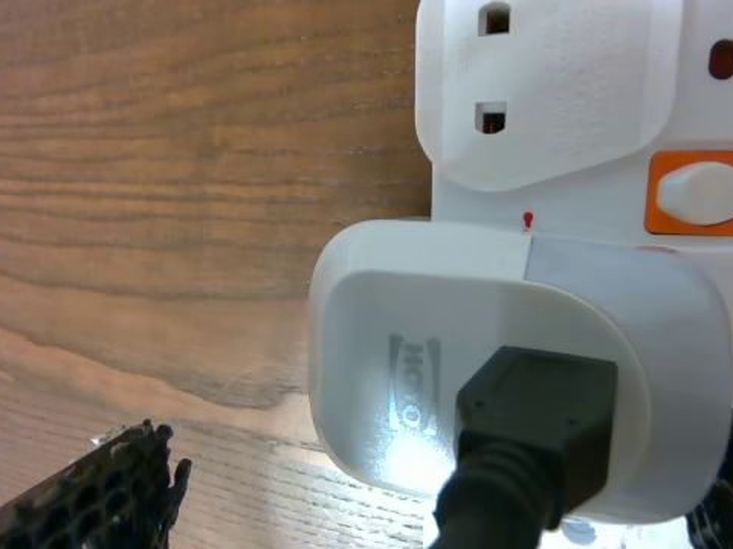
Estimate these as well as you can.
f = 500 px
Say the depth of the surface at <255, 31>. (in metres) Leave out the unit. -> 0.146
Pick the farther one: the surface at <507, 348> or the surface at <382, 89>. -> surface at <382, 89>
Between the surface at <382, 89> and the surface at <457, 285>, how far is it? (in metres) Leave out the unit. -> 0.080
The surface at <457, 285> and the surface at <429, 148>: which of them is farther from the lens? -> surface at <429, 148>
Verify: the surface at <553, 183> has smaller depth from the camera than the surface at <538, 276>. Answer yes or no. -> No.
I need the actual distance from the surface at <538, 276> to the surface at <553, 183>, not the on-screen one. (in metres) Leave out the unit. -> 0.032
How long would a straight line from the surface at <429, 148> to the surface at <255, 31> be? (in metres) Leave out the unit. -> 0.079
